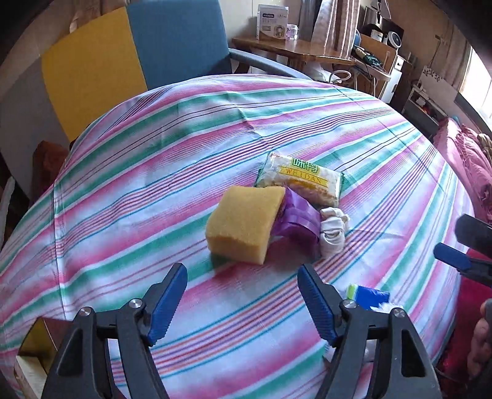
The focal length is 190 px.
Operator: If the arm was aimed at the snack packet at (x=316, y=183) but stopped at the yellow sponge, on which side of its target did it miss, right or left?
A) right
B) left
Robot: B)
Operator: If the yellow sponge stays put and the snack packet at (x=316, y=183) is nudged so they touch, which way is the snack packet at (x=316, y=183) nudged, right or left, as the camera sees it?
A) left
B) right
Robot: A)
